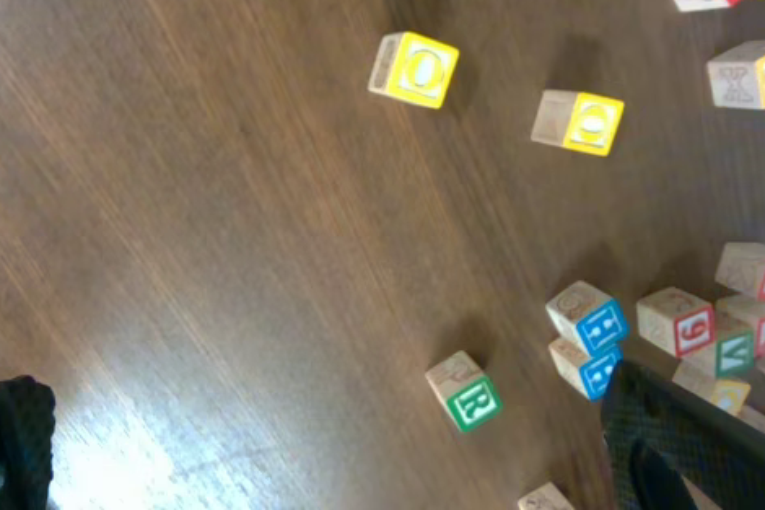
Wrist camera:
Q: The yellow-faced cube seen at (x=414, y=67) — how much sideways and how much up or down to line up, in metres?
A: right: 0.050, up: 0.025
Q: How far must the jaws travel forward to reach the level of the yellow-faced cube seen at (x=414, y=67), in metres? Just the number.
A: 0.193
